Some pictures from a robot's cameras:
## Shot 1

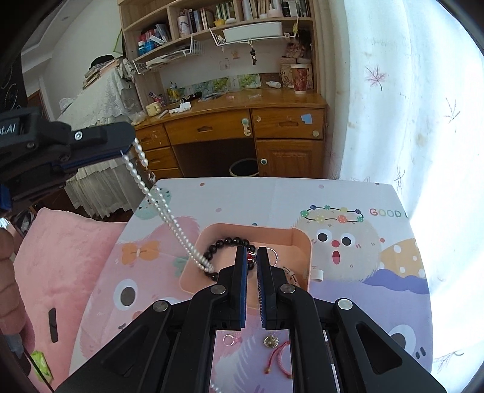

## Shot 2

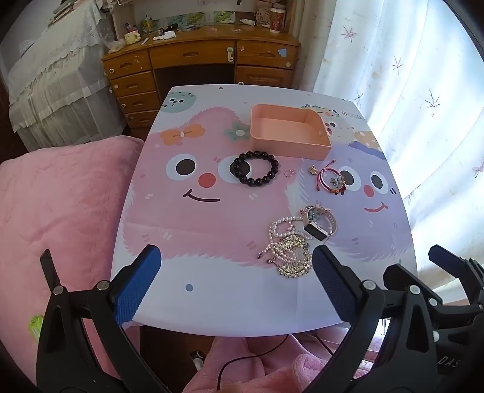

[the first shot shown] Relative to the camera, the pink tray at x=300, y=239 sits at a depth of 282 millimeters.
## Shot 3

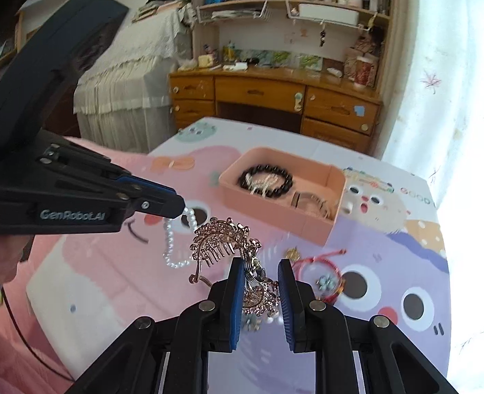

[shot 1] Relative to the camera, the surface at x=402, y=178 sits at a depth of 320 millimeters.
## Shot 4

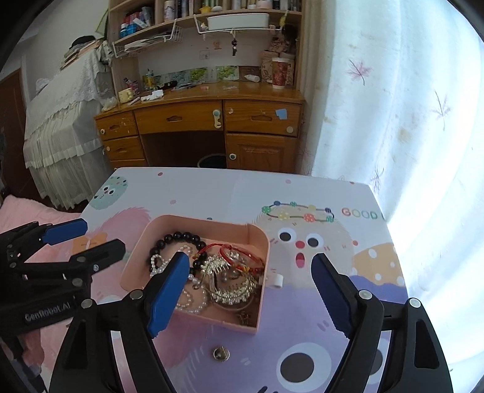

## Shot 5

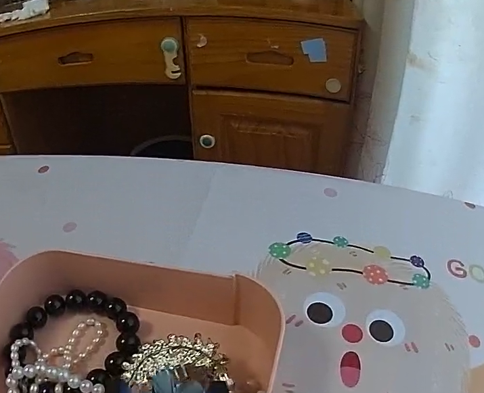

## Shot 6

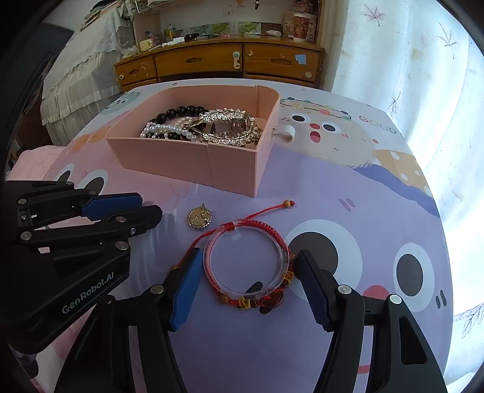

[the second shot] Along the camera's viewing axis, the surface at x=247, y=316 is 242 millimeters out.
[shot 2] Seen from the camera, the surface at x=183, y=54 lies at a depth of 806 millimeters.
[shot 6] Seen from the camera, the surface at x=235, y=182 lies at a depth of 146 millimeters.
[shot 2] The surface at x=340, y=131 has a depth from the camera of 456 millimeters.
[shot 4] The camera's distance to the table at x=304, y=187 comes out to 376 millimeters.
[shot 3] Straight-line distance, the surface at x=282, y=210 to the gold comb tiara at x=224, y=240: 153 millimeters.
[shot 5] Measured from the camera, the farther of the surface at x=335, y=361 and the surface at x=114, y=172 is the surface at x=114, y=172.
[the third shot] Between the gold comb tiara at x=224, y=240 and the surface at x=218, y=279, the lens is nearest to the gold comb tiara at x=224, y=240.
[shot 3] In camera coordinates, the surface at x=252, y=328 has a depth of 195 millimeters.
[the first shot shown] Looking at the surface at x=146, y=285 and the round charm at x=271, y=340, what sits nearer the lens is the round charm at x=271, y=340.
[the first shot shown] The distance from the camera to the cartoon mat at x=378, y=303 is 207 millimeters.
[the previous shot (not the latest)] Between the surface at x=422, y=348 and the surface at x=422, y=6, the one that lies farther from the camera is the surface at x=422, y=6.
